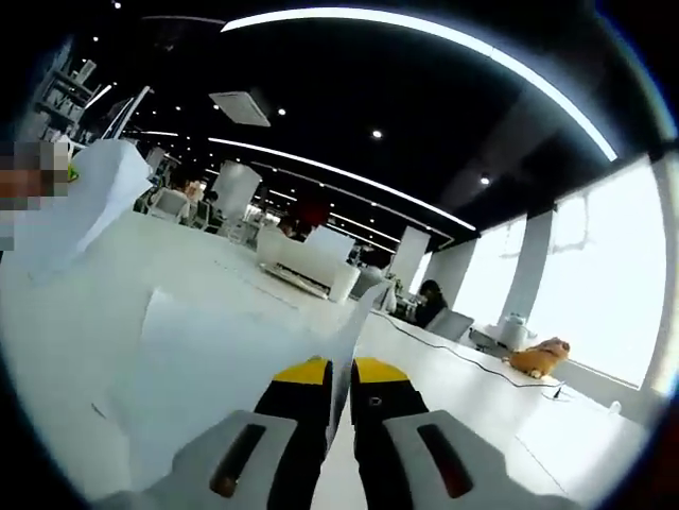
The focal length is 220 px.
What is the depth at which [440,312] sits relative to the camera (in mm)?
1570

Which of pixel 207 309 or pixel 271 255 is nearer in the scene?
pixel 207 309

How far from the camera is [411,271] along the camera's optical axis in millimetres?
5554

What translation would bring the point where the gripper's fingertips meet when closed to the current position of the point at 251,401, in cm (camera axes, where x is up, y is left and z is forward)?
(-6.7, 8.7, 2.5)

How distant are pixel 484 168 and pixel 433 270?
422.5 centimetres

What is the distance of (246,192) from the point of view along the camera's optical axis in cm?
602.1

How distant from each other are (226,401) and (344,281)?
0.665 metres

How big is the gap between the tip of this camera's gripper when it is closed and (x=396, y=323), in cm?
83.4

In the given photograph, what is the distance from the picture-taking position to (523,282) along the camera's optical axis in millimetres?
2079

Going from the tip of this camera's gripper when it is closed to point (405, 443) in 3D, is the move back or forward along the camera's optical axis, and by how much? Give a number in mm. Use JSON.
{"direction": "back", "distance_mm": 81}

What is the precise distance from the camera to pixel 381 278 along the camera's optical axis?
2.074m

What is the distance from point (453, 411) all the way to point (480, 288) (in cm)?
368.4

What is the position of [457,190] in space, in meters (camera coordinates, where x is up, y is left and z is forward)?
(1.163, -2.030, 3.348)

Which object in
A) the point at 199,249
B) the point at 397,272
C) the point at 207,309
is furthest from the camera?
the point at 397,272

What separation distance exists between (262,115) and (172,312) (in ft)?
11.627

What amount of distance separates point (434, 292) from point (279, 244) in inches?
84.27

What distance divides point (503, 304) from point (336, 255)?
261.0 cm

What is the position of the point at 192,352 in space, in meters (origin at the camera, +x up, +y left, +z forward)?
(-0.093, 0.145, 0.172)

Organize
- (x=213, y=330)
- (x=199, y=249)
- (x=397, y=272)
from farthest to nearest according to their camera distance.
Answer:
(x=397, y=272)
(x=199, y=249)
(x=213, y=330)

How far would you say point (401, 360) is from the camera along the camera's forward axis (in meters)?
0.430

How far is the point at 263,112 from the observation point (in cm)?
275.0

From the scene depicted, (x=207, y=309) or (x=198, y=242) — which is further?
(x=198, y=242)

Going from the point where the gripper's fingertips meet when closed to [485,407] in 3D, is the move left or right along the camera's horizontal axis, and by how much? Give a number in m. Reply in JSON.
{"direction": "right", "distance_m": 0.261}

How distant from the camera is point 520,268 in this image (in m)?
2.255

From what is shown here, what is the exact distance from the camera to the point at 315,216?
3303 millimetres

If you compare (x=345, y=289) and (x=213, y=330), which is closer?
(x=213, y=330)

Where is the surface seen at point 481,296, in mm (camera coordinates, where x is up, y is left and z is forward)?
(-620, -2269, 3045)
